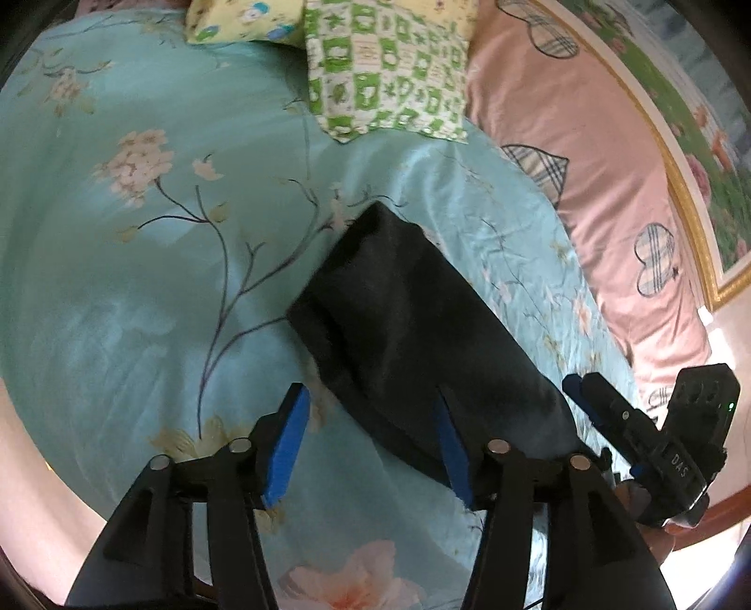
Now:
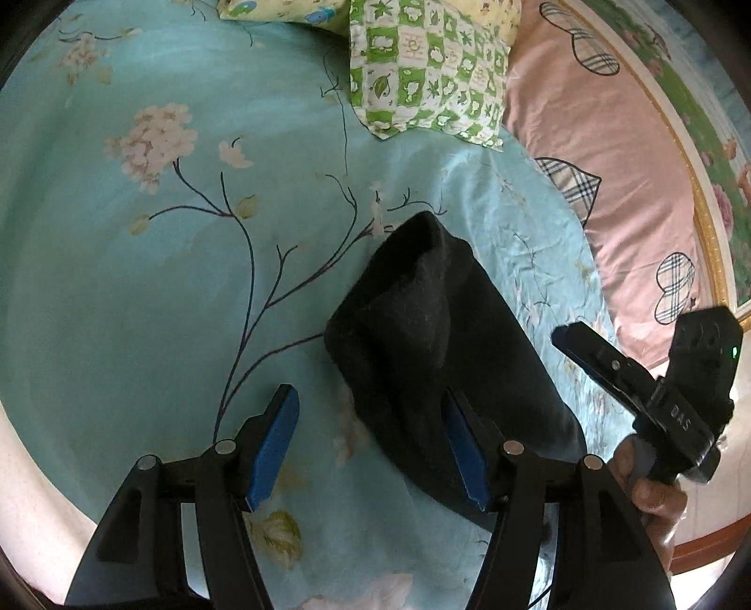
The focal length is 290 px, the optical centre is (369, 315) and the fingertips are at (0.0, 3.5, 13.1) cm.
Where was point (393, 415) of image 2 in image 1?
[356, 382]
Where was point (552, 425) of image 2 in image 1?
[530, 395]
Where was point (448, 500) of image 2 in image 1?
[423, 466]
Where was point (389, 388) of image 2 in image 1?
[350, 358]
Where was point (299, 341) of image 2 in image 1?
[268, 322]
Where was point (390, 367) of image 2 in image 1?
[348, 338]
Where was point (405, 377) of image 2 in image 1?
[362, 345]
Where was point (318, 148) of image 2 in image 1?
[281, 157]
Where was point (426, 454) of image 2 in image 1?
[391, 419]
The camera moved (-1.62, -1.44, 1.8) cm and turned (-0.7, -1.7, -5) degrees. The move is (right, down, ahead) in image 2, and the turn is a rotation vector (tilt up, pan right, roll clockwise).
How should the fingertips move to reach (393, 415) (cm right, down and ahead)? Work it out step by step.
Match in image 1: (356, 382)
Lens distortion: small
Corrected for the turn = (356, 382) rotated by (0.7, 1.7, 5) degrees = (359, 377)
Shift in y = 377 - 415 = -38 px
Pixels from centre = 377 - 315 = 62 px
Depth = (focal length * move down - pixels from centre * move ahead) / shift = (290 * (-1.44) - 62 * 1.8) / (-38) = (-417.6 - 111.6) / (-38) = -529.2 / (-38) = 13.9 cm
Right of the camera ≈ 1.2 cm
Down from the camera ≈ 5.0 cm
Offset = (right, down, depth) - fingertips = (1.2, 5.0, 13.9) - (0.0, 3.5, 13.1) = (1.2, 1.5, 0.8) cm
Would the fingertips close on that exact spot? maybe
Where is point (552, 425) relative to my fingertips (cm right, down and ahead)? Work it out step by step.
Match in image 1: (530, 395)
Lens distortion: too large to triangulate
Depth ≈ 18.2 cm
Right of the camera ≈ 14.4 cm
Down from the camera ≈ 8.7 cm
Offset = (right, down, depth) - fingertips = (14.4, 8.7, 18.2) - (0.0, 3.5, 13.1) = (14.4, 5.2, 5.1) cm
Would the fingertips close on that exact spot? no
